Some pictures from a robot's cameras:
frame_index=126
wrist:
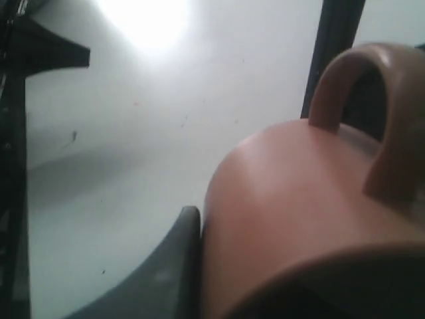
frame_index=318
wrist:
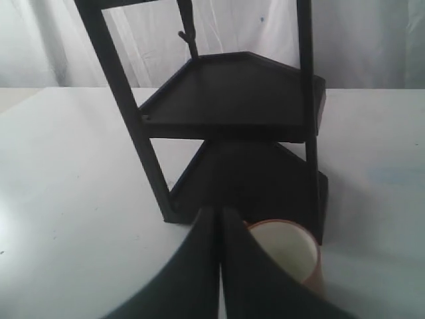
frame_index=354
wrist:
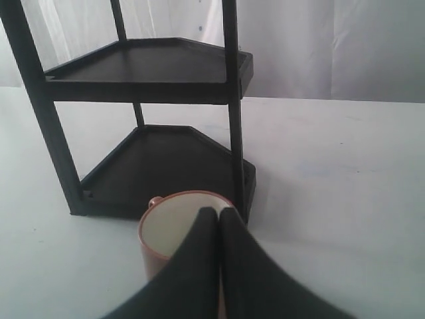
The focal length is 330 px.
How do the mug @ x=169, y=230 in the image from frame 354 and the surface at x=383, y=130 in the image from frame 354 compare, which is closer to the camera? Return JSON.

{"estimate": "mug @ x=169, y=230 in the image from frame 354"}

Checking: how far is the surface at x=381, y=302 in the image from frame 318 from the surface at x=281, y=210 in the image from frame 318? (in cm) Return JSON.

{"estimate_cm": 15.8}

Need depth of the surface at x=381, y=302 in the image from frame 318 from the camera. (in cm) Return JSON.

{"estimate_cm": 33.7}

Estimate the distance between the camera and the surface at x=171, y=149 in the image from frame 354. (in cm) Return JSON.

{"estimate_cm": 54.5}

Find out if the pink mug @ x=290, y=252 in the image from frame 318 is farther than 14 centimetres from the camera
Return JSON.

{"estimate": true}

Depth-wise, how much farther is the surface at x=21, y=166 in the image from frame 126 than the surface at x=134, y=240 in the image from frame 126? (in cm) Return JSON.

{"estimate_cm": 7.5}

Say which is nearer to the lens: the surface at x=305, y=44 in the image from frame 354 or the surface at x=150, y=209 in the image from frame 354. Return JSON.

{"estimate": "surface at x=150, y=209 in the image from frame 354"}

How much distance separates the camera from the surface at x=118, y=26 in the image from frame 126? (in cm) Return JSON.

{"estimate_cm": 63.9}

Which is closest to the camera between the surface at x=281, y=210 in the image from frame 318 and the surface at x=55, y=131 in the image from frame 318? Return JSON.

{"estimate": "surface at x=281, y=210 in the image from frame 318"}

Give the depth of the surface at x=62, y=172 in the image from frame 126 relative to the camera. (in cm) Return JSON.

{"estimate_cm": 43.4}

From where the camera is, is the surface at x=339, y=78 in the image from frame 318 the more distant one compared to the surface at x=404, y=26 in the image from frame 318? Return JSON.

{"estimate": true}

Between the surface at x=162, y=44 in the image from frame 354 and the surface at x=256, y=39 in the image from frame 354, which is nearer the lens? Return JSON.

{"estimate": "surface at x=162, y=44 in the image from frame 354"}

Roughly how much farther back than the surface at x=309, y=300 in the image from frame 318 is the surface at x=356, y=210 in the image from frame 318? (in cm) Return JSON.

{"estimate_cm": 37.7}

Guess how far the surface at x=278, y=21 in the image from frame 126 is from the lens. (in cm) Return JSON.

{"estimate_cm": 58.7}

